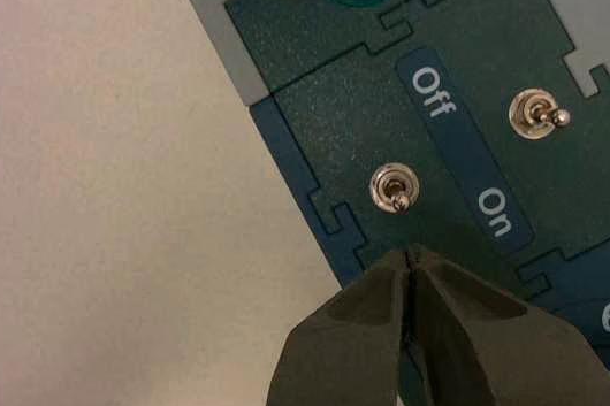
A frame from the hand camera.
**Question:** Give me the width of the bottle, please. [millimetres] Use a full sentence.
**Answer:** I can't find the bottle in this picture.

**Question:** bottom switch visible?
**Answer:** Yes.

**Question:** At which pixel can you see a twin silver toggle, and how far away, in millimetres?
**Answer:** (533, 114), 163 mm

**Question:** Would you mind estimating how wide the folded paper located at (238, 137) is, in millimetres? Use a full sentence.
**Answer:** This photo doesn't show any folded paper.

